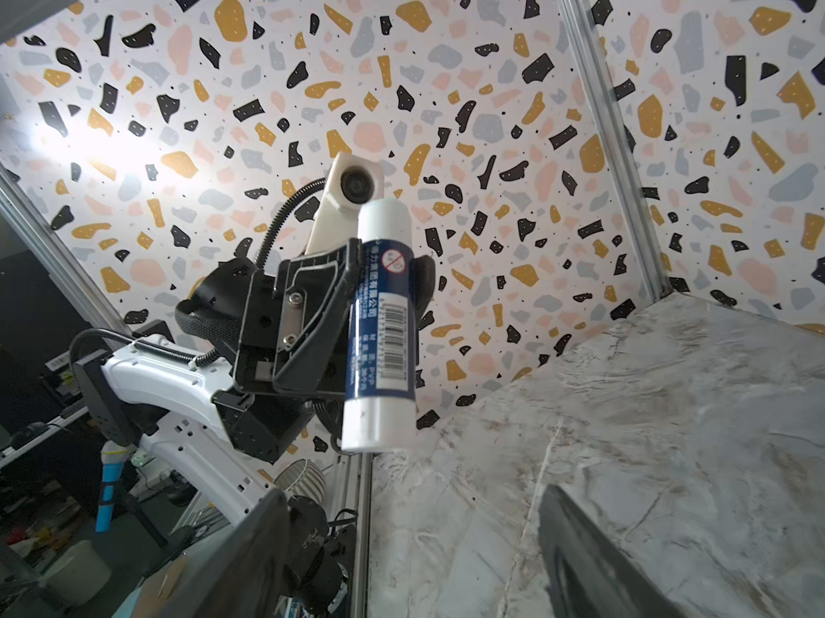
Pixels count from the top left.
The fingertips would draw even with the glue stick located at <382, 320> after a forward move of 44 mm.
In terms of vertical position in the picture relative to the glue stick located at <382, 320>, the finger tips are further down.
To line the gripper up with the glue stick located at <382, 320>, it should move 10 mm left and 29 mm up.
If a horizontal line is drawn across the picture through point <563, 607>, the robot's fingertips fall above it.
